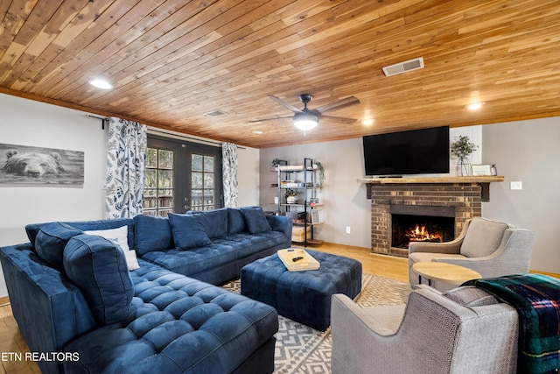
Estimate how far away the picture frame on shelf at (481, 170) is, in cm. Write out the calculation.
Edges: (471, 170), (491, 169)
Physical size: about 31.0 cm
Size in pixels = sqrt((491 - 471)^2 + (170 - 169)^2) = 20 px
Focal length: about 240 px
Distance = focal length * physical size / size in pixels = 240 * 31.0 / 20 = 372.0 cm
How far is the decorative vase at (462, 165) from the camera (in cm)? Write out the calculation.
Edges: (463, 157), (463, 176)
Physical size: about 31.2 cm
Size in pixels = 176 - 157 = 19 px
Distance = focal length * physical size / size in pixels = 240 * 31.2 / 19 = 394.1 cm
